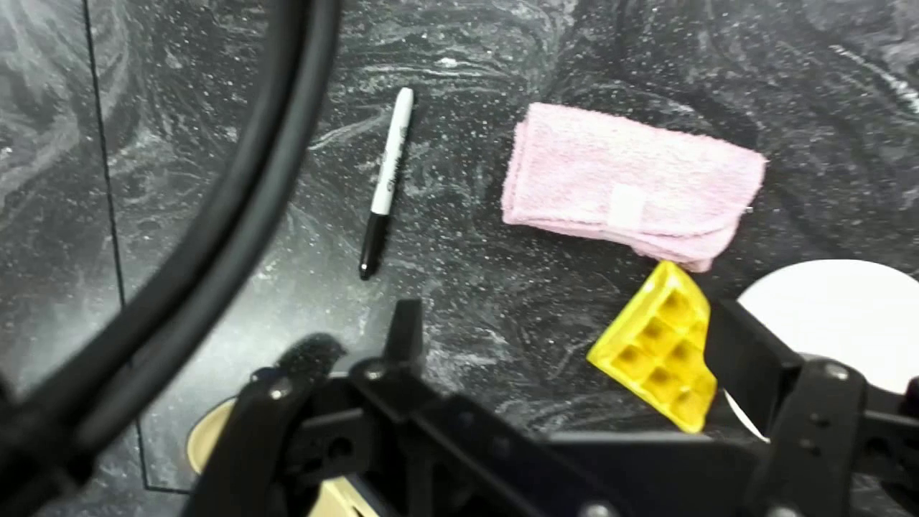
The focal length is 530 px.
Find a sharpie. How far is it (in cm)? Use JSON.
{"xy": [388, 172], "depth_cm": 36.1}
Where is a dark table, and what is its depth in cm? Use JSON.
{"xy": [459, 273], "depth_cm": 37.7}
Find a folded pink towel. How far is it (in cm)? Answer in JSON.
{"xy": [632, 172], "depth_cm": 32.1}
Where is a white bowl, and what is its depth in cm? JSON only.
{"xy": [840, 324], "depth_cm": 33.3}
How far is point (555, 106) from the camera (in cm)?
32.9
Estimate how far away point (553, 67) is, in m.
0.339
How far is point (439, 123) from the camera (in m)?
0.360
